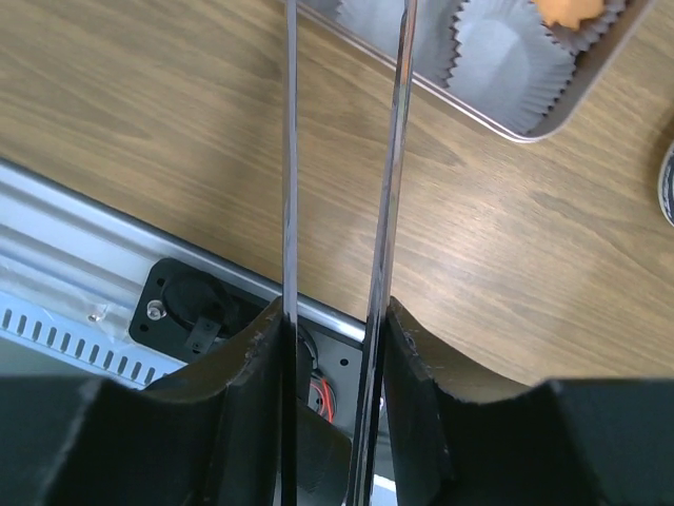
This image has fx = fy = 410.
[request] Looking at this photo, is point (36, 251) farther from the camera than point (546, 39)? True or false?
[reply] True.
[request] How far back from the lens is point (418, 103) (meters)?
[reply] 0.250 meters.
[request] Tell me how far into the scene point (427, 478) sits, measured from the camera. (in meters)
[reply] 0.069 meters.
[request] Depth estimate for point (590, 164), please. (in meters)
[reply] 0.263 meters.
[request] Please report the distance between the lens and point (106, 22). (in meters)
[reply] 0.234 meters.
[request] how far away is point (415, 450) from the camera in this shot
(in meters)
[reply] 0.078 meters.
